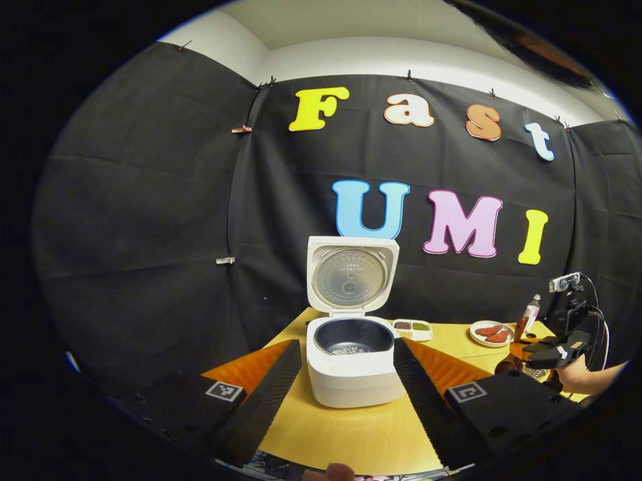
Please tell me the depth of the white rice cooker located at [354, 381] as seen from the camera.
300mm
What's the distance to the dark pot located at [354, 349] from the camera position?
557mm
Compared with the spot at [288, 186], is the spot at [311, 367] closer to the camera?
Yes
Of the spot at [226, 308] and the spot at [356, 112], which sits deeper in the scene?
The spot at [226, 308]
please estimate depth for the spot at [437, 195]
765mm
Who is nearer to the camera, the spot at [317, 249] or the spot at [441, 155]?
The spot at [317, 249]
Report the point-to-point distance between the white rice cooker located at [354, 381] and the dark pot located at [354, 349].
274mm
